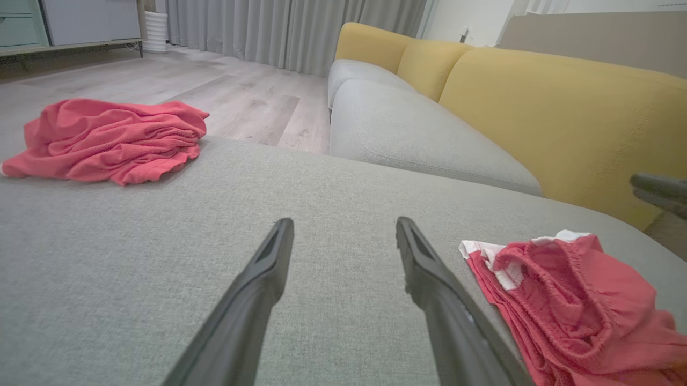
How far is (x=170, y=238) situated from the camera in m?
0.223

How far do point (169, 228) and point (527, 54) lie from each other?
4.257 feet

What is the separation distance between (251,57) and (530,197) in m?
3.721

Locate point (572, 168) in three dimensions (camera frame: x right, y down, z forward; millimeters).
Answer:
(619, -102, 688)

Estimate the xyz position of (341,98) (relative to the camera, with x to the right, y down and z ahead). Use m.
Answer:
(-0.011, -0.516, 1.261)

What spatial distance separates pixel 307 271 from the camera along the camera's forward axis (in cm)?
22.5

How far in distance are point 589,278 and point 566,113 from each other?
0.731 meters

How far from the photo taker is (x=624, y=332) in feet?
0.620

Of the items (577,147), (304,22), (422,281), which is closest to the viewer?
(422,281)

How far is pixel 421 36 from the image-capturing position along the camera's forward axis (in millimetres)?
3053

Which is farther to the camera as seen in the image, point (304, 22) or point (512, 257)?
point (304, 22)

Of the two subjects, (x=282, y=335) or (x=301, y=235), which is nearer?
(x=282, y=335)

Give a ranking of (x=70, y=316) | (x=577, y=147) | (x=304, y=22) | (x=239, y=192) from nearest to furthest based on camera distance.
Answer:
(x=70, y=316)
(x=239, y=192)
(x=577, y=147)
(x=304, y=22)

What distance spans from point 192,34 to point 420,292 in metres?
4.180

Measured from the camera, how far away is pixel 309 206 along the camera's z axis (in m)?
0.299

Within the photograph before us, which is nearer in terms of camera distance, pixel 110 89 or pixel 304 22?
pixel 110 89

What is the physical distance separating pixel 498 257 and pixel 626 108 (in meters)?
0.696

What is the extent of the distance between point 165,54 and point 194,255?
3.322m

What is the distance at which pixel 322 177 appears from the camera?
366 millimetres

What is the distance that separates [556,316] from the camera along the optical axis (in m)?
0.208

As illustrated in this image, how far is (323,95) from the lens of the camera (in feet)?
8.402

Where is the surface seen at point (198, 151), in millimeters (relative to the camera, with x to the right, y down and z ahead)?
(-200, -74, 357)

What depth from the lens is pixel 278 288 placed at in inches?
3.27
